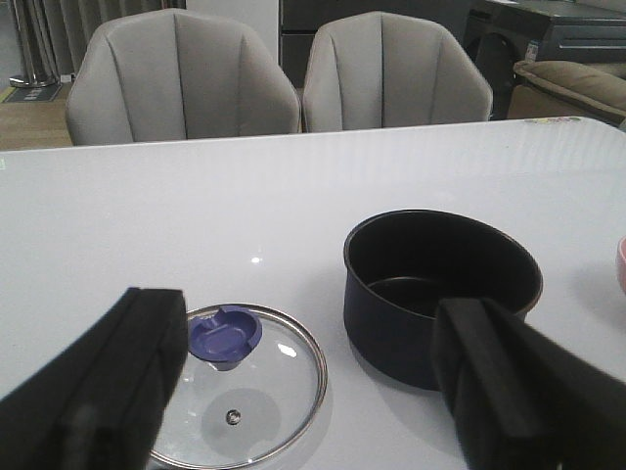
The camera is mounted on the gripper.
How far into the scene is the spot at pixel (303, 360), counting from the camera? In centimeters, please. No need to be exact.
The camera sees the spot at pixel (303, 360) at a depth of 44 cm.
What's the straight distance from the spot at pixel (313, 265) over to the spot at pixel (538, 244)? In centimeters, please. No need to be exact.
Taking depth into account, the spot at pixel (313, 265) and the spot at pixel (538, 244) are 30 cm apart.
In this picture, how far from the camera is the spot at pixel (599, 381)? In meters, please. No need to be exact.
From where the picture was taken, the spot at pixel (599, 381) is about 0.07 m away.
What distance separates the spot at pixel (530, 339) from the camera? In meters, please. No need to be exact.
Along the camera's viewing axis, the spot at pixel (530, 339) is 0.09 m out.
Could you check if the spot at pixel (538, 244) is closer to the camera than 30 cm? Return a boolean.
False
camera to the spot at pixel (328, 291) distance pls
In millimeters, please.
From where the picture was taken, the spot at pixel (328, 291) is about 523 mm away.
